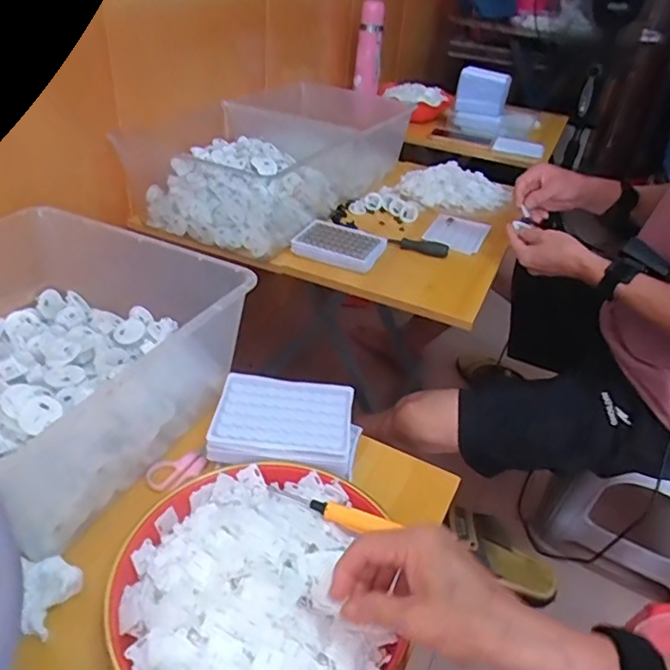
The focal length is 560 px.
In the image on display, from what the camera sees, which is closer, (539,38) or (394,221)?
(394,221)

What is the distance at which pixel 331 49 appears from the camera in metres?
1.335

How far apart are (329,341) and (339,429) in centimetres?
61.1

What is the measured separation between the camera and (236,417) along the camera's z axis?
1.763ft

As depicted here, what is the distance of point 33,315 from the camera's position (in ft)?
1.978

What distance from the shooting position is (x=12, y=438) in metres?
0.448

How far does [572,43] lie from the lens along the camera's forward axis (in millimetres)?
1276

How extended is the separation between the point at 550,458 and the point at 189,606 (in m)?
0.601

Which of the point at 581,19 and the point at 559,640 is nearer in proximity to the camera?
the point at 559,640

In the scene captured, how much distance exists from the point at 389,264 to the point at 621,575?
0.687 m

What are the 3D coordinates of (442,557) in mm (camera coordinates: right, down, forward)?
(64, 132, 335)

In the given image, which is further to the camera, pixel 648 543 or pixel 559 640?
pixel 648 543

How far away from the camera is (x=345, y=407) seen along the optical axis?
0.563 meters

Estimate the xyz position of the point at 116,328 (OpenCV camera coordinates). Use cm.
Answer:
(-23.6, -0.7, 60.7)

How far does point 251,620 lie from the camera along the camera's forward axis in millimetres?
378

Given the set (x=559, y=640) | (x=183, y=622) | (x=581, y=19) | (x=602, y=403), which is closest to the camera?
(x=559, y=640)

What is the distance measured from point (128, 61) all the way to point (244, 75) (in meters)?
0.225

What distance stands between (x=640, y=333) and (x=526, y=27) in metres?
0.901

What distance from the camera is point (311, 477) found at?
1.636ft

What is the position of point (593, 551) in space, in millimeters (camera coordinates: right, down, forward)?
(461, 386, 1002)

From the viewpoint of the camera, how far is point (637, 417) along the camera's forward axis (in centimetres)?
79.8

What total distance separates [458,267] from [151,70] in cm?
69.0

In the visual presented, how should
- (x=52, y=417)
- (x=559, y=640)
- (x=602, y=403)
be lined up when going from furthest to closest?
(x=602, y=403), (x=52, y=417), (x=559, y=640)
